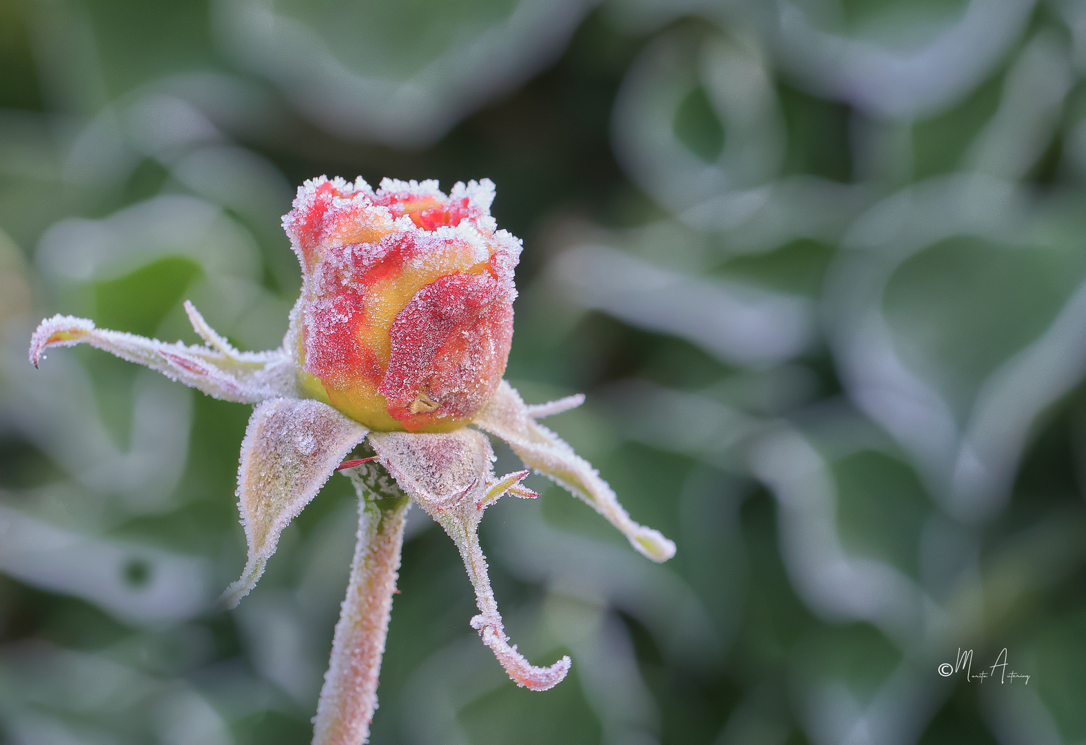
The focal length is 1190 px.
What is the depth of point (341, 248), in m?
0.12
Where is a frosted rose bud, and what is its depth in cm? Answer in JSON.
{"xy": [403, 299], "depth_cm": 11.9}
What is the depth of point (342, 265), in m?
0.12
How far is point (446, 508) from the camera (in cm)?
11.7
